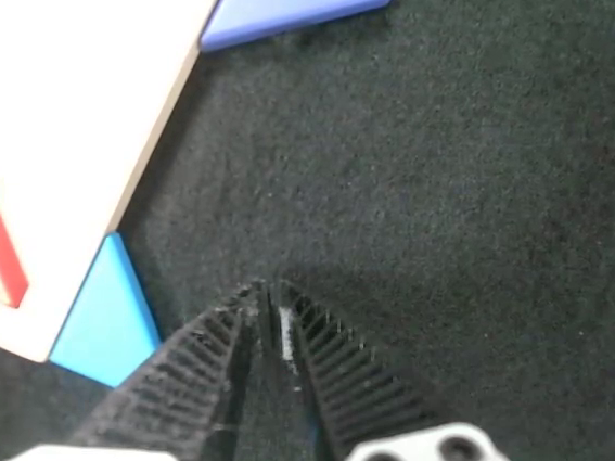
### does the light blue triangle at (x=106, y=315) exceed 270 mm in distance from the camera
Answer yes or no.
no

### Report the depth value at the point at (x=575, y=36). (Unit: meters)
0.131

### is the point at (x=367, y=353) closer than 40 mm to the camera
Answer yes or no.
no

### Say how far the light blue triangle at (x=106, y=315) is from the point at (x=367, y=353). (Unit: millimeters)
66

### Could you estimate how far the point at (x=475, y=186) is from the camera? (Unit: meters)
0.134

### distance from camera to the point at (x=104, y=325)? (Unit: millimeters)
122

